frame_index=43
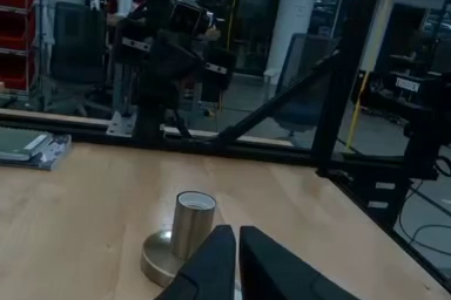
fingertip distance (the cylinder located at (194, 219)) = 10.1 inches
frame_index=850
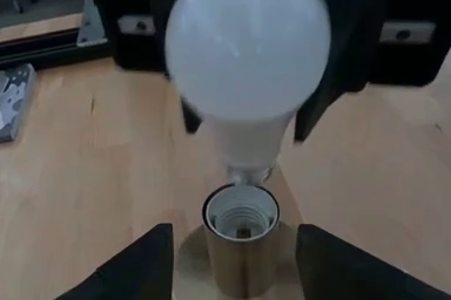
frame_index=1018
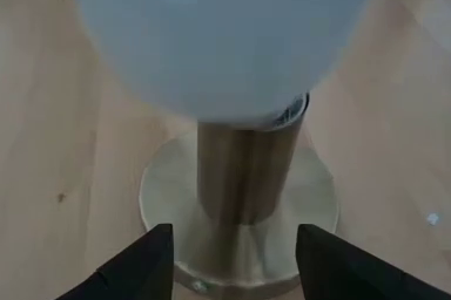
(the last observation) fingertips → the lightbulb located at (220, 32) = 2.3 inches
